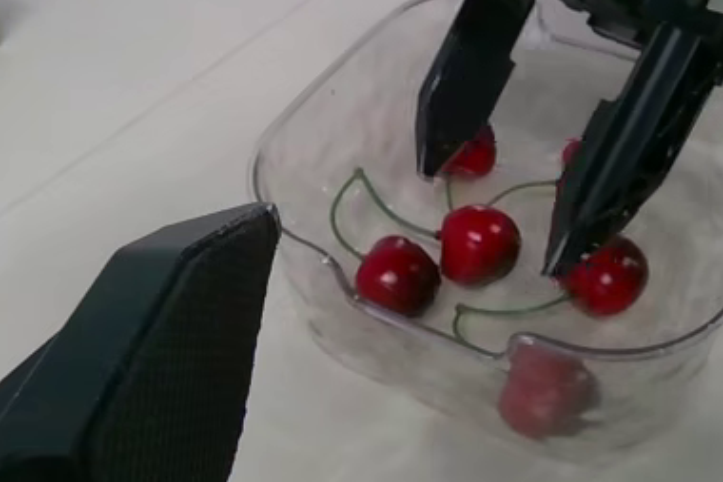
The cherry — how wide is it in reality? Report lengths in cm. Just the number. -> 3.0
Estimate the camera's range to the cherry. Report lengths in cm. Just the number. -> 27.0
